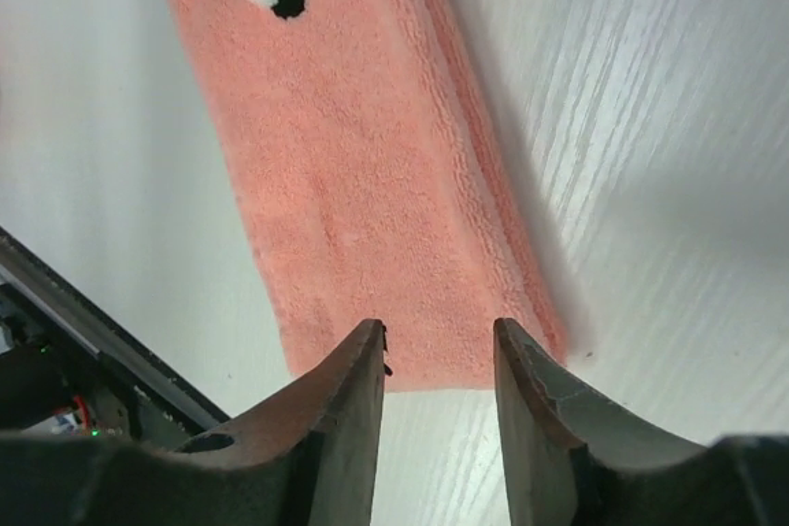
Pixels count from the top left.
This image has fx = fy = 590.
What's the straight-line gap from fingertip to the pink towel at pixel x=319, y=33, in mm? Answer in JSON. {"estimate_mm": 121}
